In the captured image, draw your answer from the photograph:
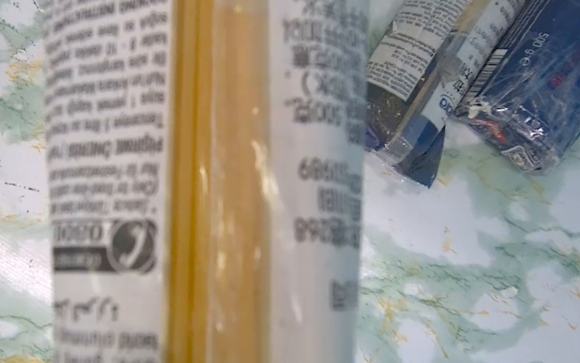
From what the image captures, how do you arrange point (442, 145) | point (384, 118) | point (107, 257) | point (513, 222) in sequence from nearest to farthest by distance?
point (107, 257) < point (384, 118) < point (442, 145) < point (513, 222)

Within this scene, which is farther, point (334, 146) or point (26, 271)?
point (26, 271)

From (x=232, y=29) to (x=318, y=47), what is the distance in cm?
1.3

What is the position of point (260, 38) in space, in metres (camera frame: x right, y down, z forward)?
(-0.005, -0.021, 0.070)

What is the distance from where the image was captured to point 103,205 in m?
0.064

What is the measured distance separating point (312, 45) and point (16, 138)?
32.1 cm

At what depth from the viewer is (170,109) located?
6.7cm

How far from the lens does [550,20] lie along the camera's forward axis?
320 mm

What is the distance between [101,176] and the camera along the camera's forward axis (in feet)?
0.213

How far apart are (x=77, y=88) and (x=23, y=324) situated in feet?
1.044

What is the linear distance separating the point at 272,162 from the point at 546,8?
315 millimetres

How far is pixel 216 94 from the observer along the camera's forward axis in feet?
0.225

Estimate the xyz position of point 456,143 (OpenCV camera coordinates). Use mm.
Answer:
(111, -26, 353)

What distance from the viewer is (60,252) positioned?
6.5 centimetres

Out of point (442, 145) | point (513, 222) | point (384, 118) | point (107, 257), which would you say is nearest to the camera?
point (107, 257)

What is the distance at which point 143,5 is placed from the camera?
0.225ft

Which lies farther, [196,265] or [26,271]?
[26,271]

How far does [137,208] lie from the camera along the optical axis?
0.064 m

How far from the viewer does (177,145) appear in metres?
0.067

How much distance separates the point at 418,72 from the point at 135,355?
28.5cm

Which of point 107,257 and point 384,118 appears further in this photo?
point 384,118

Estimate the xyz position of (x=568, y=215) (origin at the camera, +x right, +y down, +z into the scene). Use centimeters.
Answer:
(18.4, 2.1, 36.2)

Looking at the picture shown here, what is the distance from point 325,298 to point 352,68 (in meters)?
0.034
